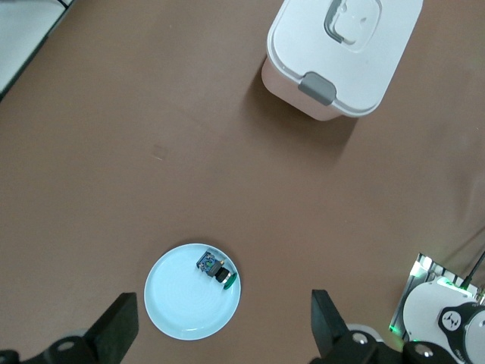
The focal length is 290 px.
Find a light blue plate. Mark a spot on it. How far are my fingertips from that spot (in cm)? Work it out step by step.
Where the fingertips would meet: at (226, 296), depth ≈ 16.4 cm
Light blue plate: at (189, 306), depth ≈ 57.9 cm
Forward = object depth − fingertip depth = 57.9 − 16.4 = 41.5 cm
Right of the fingertips ≈ -9.9 cm
Down from the fingertips ≈ 17.8 cm
Total distance = √(forward² + right² + down²) = √(41.5² + (-9.9)² + 17.8²) = 46.2 cm
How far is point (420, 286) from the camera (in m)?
0.689
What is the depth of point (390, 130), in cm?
70.7
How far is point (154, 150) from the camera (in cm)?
58.5
